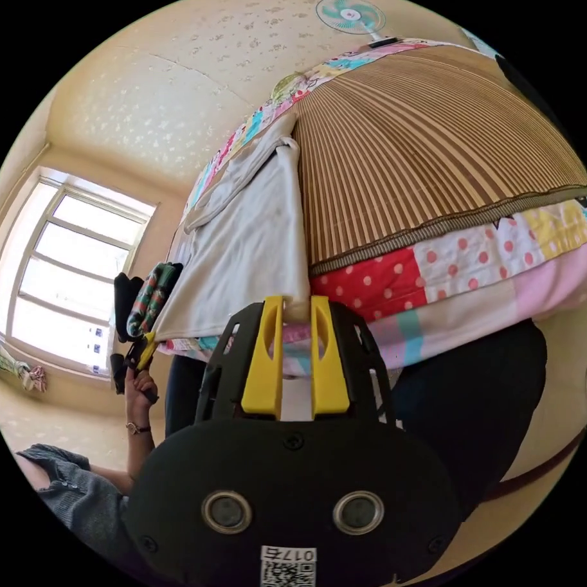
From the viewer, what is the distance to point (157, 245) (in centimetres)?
161.9

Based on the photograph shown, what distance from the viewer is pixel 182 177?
159.9 centimetres

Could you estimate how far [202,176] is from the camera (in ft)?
4.61

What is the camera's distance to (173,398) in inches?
14.34

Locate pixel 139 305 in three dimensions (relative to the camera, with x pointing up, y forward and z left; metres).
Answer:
(-0.038, 0.563, 0.613)

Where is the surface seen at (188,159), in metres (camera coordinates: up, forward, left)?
(1.428, 1.403, 1.103)

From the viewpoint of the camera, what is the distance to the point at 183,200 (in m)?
1.85

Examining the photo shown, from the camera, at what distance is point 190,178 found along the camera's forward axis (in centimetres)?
163.7

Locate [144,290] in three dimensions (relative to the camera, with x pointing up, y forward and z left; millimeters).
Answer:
(18, 598, 619)

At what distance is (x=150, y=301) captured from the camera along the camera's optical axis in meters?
0.59

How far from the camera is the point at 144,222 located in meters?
1.64

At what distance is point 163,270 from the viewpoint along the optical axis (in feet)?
2.09
